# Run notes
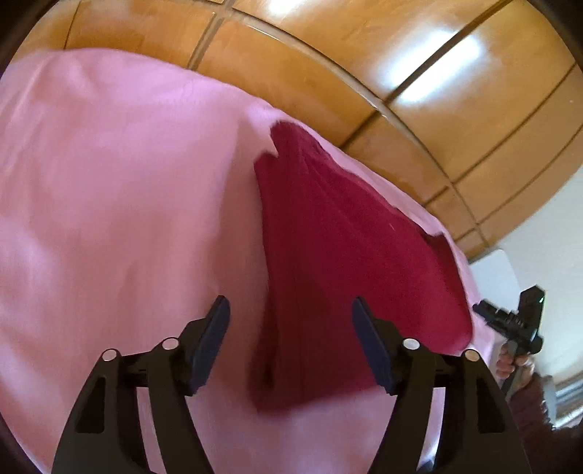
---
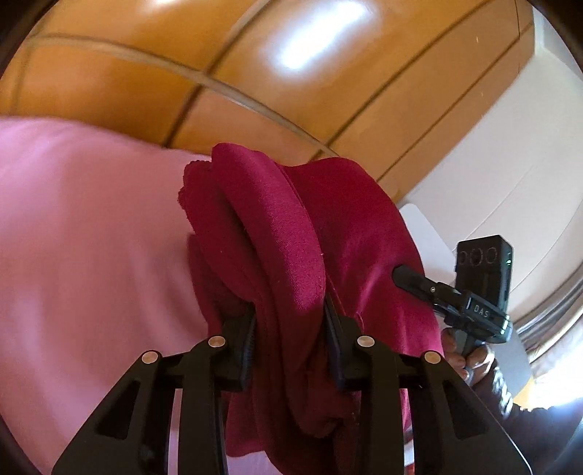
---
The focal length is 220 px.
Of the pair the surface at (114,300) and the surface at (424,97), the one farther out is the surface at (424,97).
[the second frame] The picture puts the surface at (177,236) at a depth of nine inches.
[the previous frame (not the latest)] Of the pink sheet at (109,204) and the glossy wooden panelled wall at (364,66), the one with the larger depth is the glossy wooden panelled wall.
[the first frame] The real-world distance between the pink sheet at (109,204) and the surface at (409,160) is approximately twenty-six inches.
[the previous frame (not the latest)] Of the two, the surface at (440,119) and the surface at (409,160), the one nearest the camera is the surface at (440,119).
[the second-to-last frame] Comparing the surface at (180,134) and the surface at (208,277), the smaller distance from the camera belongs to the surface at (208,277).
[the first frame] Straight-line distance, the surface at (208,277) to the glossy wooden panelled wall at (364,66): nineteen inches.
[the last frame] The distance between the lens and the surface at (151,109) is twelve inches.
